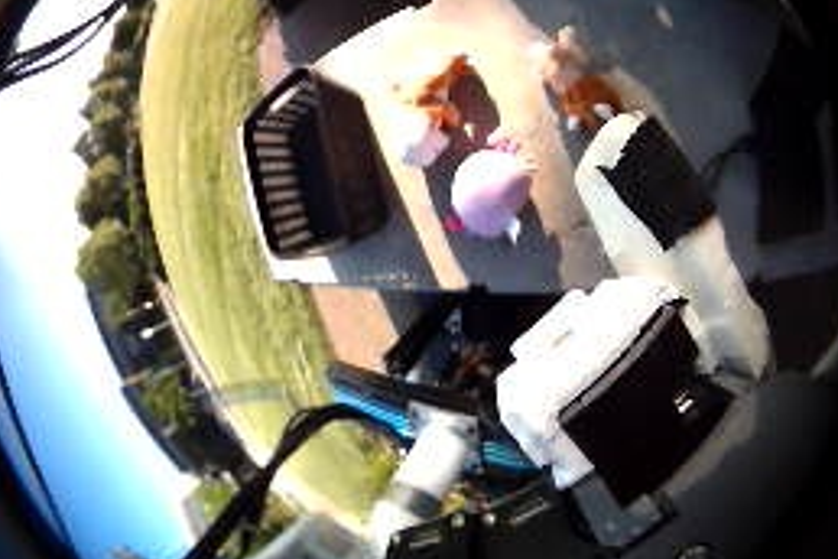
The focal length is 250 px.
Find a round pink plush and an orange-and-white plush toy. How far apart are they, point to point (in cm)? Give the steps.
Round pink plush: pixel (495, 183), depth ≈ 31.8 cm
Orange-and-white plush toy: pixel (592, 102), depth ≈ 23.9 cm
Gap in the image plane ≈ 15.6 cm
Depth gap = 31.8 - 23.9 = 7.9 cm
Total distance = √(gap in the image plane² + depth gap²) = √(15.6² + 7.9²) = 17.5 cm
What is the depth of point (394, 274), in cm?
57.9
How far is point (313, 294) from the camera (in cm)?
171.5
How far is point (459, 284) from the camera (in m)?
0.505
